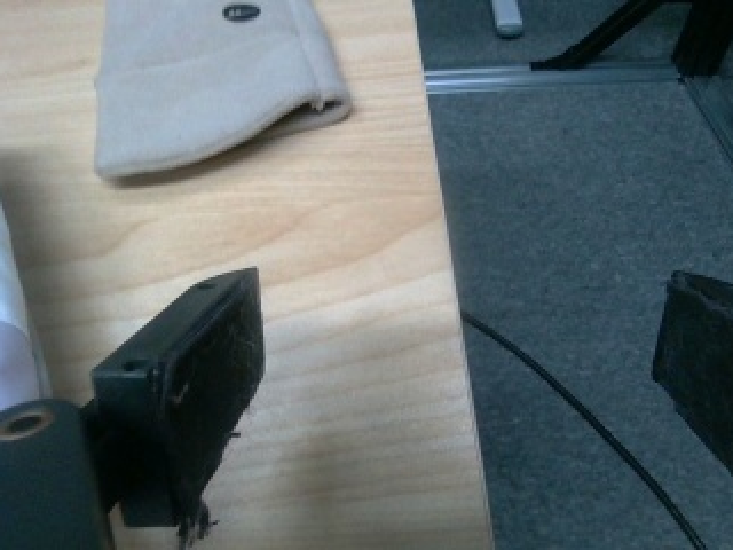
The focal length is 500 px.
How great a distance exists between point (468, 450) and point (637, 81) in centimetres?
133.0

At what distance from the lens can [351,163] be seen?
16.7 centimetres

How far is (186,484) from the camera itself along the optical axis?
70mm

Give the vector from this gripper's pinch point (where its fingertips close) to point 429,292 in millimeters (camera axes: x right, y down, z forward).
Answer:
(-2, -2, 21)

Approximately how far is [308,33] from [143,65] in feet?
0.22

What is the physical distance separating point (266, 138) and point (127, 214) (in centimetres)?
5.2

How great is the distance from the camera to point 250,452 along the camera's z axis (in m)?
0.11

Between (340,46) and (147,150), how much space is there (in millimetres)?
92

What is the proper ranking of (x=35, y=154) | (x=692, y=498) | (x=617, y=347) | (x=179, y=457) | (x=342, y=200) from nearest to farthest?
(x=179, y=457), (x=342, y=200), (x=35, y=154), (x=692, y=498), (x=617, y=347)

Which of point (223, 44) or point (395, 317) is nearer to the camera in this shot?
point (395, 317)

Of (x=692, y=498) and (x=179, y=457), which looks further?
(x=692, y=498)

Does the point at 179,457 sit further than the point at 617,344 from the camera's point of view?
No

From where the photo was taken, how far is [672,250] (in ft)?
2.85

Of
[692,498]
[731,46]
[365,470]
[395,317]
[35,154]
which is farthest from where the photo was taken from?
[731,46]

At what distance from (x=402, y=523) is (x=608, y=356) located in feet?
2.52

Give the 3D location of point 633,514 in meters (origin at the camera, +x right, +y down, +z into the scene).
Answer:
(0.360, 0.323, 0.639)

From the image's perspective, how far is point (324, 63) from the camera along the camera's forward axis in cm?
19.5

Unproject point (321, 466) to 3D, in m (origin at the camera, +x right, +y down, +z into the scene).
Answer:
(-0.009, 0.041, 0.109)

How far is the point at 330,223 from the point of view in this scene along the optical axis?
0.498 feet

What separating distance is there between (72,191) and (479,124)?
3.468 feet

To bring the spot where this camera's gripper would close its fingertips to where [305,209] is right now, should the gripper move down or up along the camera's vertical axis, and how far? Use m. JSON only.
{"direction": "up", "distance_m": 0.027}

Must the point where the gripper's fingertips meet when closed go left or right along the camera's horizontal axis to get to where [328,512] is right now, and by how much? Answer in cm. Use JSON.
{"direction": "left", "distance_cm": 2.6}

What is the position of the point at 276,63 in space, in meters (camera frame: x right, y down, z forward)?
(-0.034, -0.081, 0.194)

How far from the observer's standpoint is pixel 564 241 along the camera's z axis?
89.9 centimetres

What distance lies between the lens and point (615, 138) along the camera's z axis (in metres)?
1.05

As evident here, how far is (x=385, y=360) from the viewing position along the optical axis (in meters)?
0.12

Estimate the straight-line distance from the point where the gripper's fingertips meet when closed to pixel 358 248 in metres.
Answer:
0.04
